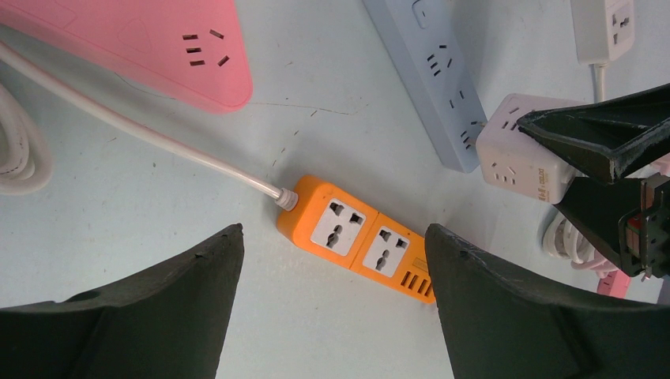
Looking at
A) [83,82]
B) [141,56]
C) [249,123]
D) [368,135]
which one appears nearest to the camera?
[141,56]

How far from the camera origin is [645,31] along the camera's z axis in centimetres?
43.0

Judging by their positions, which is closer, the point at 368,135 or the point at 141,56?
the point at 141,56

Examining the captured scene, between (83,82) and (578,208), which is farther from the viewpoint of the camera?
(578,208)

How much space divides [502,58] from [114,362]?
0.365m

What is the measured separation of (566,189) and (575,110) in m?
0.058

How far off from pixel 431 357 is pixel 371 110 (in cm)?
27.3

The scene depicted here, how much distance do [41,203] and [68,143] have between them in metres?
0.036

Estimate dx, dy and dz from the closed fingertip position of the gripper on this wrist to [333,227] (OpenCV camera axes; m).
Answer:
(-0.002, 0.007, 0.090)

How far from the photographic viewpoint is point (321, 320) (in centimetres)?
28.8

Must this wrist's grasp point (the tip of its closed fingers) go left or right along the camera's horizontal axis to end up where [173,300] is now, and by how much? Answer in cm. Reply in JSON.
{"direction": "left", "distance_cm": 4.0}

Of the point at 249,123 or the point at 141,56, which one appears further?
the point at 249,123

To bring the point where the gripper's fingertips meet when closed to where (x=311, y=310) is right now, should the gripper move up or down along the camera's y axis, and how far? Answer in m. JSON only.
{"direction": "down", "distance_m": 0.081}

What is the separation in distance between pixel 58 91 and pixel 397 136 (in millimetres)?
223

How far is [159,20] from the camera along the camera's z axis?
0.163 m

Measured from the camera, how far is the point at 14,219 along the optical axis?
181mm

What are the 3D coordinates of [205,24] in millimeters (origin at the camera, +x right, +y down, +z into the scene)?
(-69, -87, 176)

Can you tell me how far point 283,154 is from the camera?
9.59 inches

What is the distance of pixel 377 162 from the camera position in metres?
0.282

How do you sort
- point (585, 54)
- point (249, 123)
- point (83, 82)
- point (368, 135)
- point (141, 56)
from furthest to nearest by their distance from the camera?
point (585, 54)
point (368, 135)
point (249, 123)
point (83, 82)
point (141, 56)

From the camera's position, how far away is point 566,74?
37.5 centimetres

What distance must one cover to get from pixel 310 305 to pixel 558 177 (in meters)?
0.205

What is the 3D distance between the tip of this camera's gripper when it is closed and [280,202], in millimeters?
94

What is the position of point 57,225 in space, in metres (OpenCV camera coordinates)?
(-0.159, 0.020, 0.190)

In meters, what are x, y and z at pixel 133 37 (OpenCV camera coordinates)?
(-0.095, -0.072, 0.158)

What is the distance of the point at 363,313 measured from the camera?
30.9 cm

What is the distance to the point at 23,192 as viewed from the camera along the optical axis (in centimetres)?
15.4
